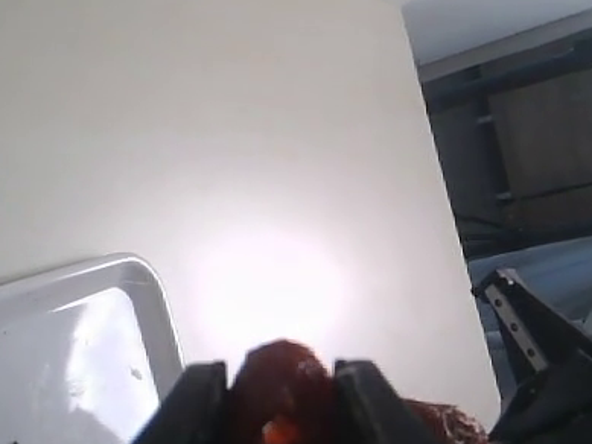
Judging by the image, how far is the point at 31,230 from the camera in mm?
372

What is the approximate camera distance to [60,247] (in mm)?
387

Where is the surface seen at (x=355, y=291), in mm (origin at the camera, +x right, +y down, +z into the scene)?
(55, 64, 697)

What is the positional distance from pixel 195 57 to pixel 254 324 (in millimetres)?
200

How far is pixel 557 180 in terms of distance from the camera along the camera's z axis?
3.699 meters

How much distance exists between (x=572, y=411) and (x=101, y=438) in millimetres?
225

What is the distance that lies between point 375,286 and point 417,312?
0.110 meters

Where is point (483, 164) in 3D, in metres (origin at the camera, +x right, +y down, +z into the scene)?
(0.928, -0.284, 3.758)

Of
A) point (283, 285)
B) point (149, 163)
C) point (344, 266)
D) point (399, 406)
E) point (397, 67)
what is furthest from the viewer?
point (397, 67)

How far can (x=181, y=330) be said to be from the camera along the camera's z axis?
45.9 cm

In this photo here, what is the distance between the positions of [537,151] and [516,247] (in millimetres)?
1331

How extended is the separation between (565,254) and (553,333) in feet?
7.114

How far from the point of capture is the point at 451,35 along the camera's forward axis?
4.387 feet

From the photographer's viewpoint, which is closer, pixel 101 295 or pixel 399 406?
pixel 399 406

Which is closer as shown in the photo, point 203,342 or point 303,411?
point 303,411

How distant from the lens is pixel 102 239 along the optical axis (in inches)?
16.35

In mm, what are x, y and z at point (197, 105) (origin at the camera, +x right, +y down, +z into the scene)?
(-71, -83, 533)

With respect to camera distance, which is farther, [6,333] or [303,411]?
[6,333]

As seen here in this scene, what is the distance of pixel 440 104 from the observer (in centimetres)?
239.8

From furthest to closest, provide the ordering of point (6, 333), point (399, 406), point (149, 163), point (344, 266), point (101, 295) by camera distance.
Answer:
point (344, 266) > point (149, 163) > point (101, 295) > point (6, 333) > point (399, 406)

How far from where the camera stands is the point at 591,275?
229.9 centimetres

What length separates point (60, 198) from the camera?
395 mm

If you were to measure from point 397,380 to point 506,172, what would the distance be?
3.306m
